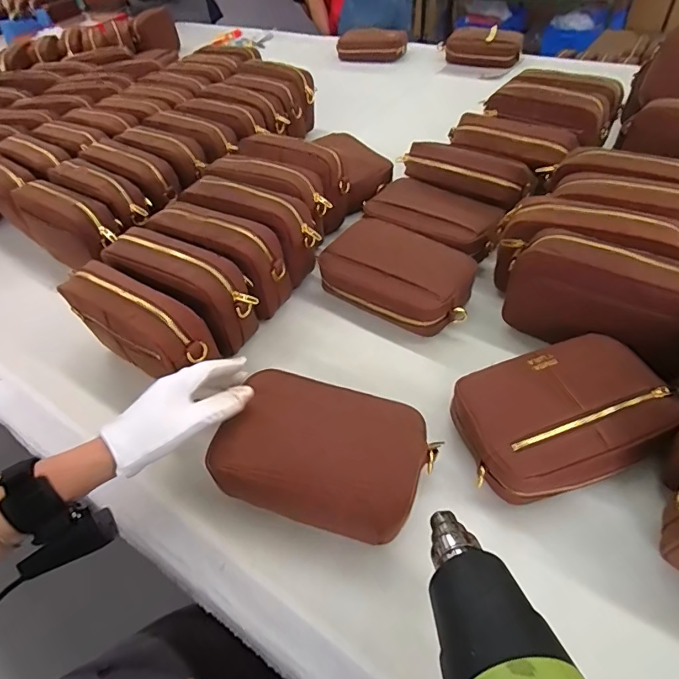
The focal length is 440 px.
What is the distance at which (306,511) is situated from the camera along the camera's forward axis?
388 mm

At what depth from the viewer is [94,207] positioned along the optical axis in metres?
0.61

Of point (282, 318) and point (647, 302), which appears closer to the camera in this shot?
point (647, 302)

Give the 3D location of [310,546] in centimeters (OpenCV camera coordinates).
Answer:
(-2.6, 18.7, 39.4)

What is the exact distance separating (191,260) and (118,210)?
23.7cm

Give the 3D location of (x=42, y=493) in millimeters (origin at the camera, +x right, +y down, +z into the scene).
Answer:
(-237, 123, 349)

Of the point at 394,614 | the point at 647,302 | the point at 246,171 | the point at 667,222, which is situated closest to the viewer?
the point at 394,614

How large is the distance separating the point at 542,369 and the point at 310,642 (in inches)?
12.53

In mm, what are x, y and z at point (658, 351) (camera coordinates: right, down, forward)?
(322, 12, 442)

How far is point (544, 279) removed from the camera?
1.537 ft

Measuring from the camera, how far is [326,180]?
0.63 m

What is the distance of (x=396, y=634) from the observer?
1.138 feet

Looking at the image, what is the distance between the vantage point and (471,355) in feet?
1.74

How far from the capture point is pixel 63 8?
1648mm

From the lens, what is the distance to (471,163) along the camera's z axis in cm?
63.7

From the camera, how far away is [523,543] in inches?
15.29

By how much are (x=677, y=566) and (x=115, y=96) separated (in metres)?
1.11

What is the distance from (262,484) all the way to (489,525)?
0.21m

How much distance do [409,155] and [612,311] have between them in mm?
406

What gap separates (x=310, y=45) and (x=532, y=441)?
140.9 cm

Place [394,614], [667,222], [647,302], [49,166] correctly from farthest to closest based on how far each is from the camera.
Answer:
[49,166] > [667,222] > [647,302] > [394,614]

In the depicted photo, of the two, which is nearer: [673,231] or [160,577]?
[673,231]

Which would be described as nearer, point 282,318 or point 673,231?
point 673,231
